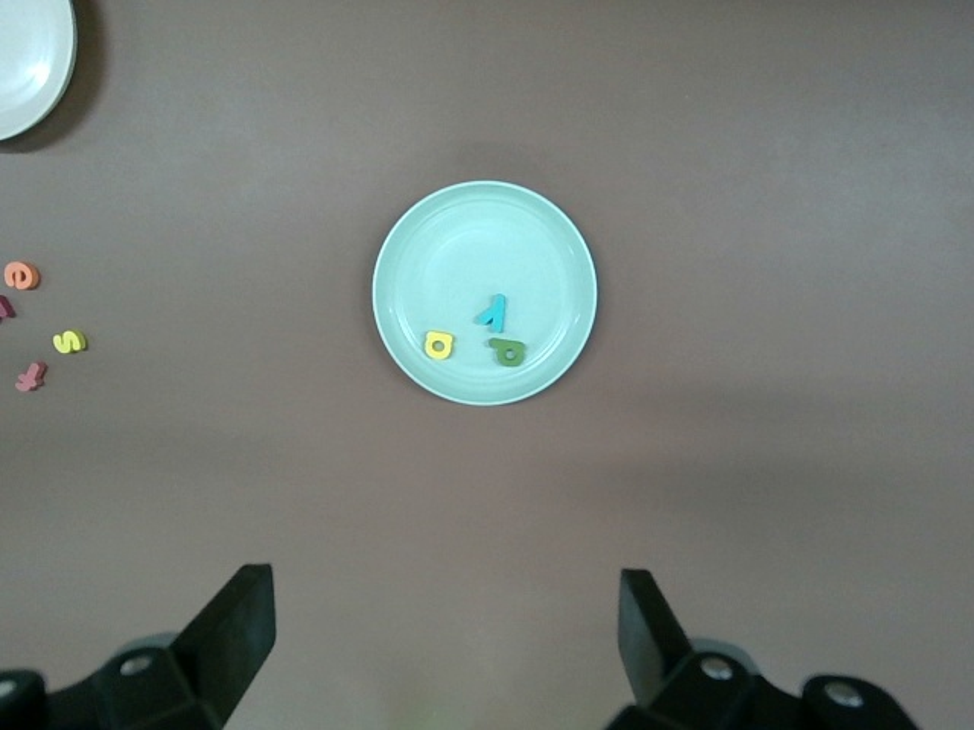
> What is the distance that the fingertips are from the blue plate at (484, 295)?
approx 39.9 centimeters
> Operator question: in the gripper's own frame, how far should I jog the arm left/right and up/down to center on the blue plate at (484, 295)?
right: 0.9 centimeters, up: 8.1 centimeters
